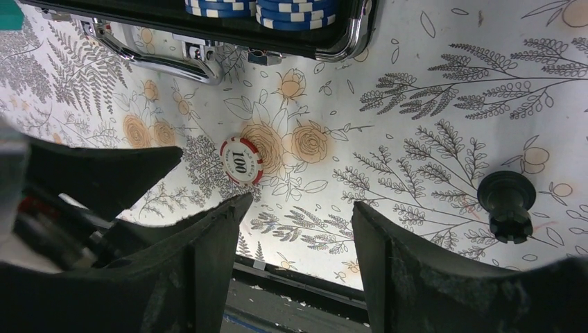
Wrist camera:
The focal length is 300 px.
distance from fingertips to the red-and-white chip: 9.9 cm
